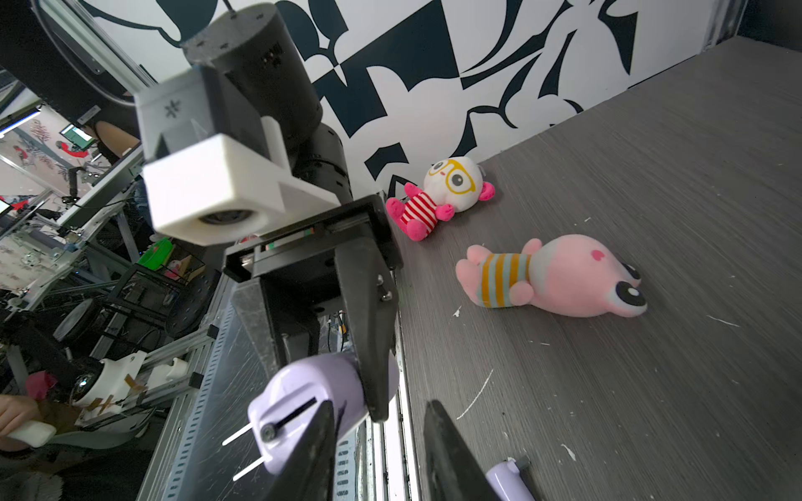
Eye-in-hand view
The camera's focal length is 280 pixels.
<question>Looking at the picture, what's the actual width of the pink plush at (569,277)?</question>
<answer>It's about 8.2 centimetres across.</answer>
